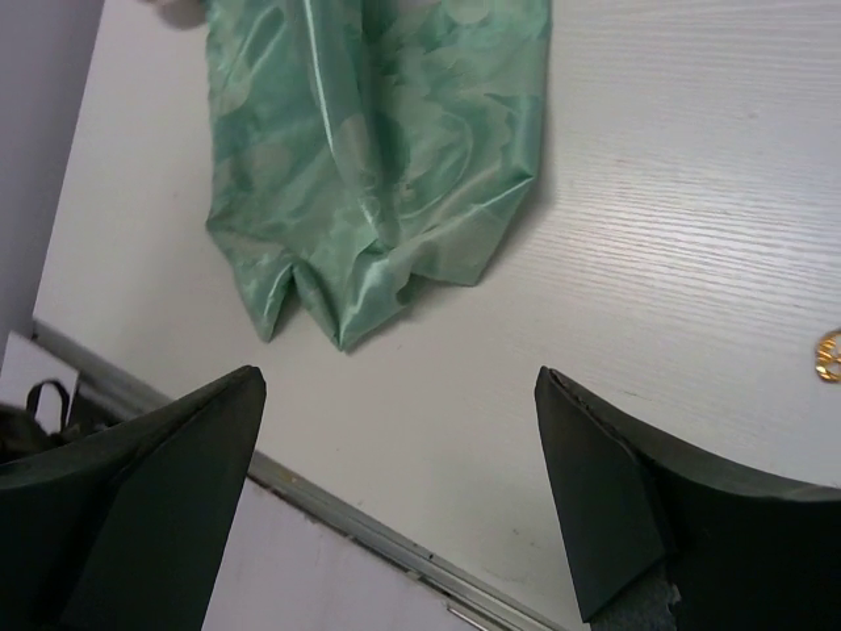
<question>Relative to the gripper, is the cloth @ <384, 183> on the left?</question>
<answer>Yep.</answer>
<question>Looking down the gripper's axis, how far ahead of the tips is the cloth @ <384, 183>?</question>
<answer>25.9 centimeters.</answer>
